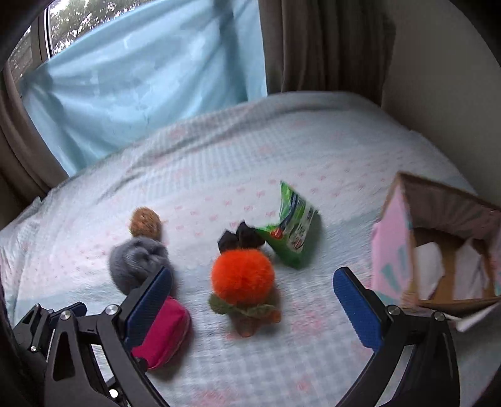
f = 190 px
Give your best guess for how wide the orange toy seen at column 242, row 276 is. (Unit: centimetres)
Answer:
About 6.8 cm, judging by the image.
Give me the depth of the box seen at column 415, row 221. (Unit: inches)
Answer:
8.6 in, roughly.
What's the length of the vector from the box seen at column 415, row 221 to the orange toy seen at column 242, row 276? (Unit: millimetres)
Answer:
approx 270 mm
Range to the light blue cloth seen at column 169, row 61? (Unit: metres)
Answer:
0.560 m, roughly.
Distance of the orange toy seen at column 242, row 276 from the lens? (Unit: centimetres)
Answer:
19.1 cm or so.
